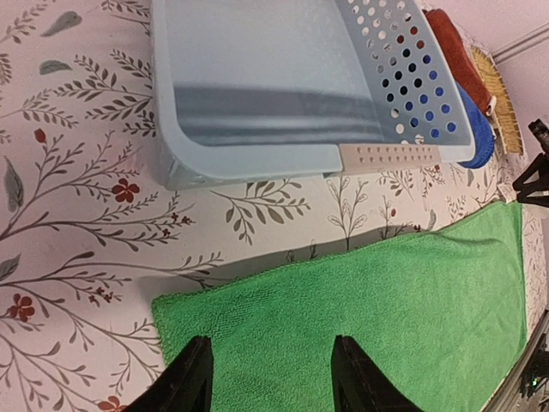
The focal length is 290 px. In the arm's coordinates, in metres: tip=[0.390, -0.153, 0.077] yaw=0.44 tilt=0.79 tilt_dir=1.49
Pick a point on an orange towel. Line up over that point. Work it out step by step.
Orange towel: at (450, 42)
Spot straight below the gripper: (216, 318)
Offset right in the image: about 0.238 m
Offset up in the image: about 0.271 m
Image right, in the arm's axes = (cos(yaw), sin(yaw)) = (cos(0.44), sin(0.44)) = (0.905, 0.426)
Image up, in the arm's axes = (-sin(yaw), cos(yaw)) = (-0.426, 0.905)
Move = offset right * image right + offset up * image up = 0.238 * (0.905, 0.426) + 0.271 * (-0.426, 0.905) = (0.100, 0.347) m
Target = tip + move = (0.390, -0.153) + (0.100, 0.347) = (0.490, 0.194) m
Length of the move = sqrt(0.100^2 + 0.347^2) = 0.361 m
Lined up to begin with (within 0.02 m)? 0.361 >= 0.02, so no
